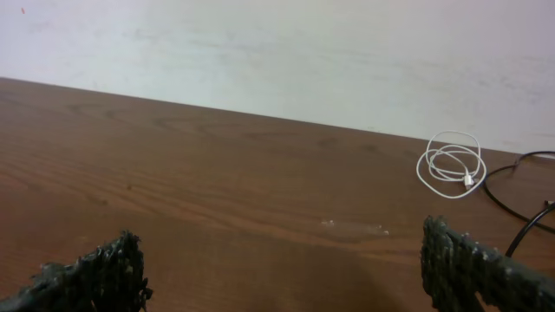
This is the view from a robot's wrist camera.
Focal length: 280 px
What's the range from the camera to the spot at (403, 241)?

Somewhere near 0.336 m.

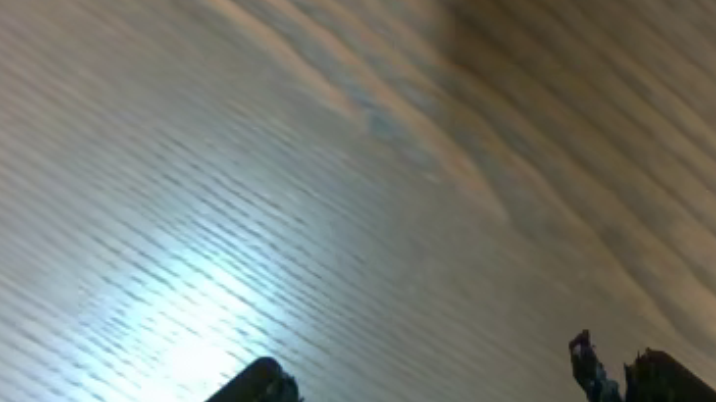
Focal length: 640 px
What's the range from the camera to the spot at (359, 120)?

Somewhere near 0.214 m.

